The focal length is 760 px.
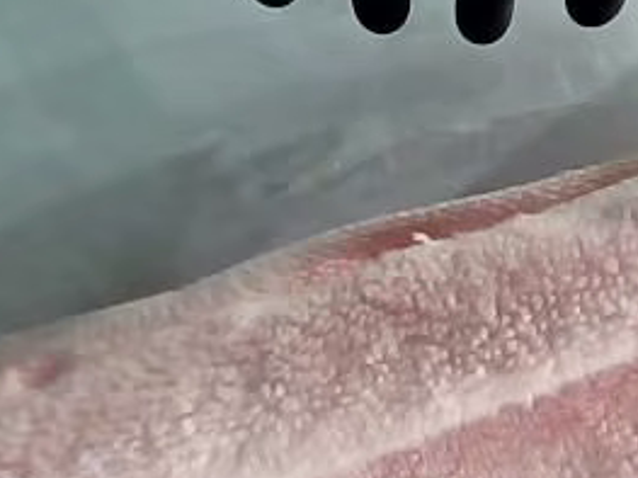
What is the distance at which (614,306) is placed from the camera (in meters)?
0.142

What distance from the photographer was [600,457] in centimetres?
15.2

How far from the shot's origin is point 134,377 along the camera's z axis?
15.3 cm

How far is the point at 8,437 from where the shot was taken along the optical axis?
6.02 inches

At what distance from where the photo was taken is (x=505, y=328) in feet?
0.472
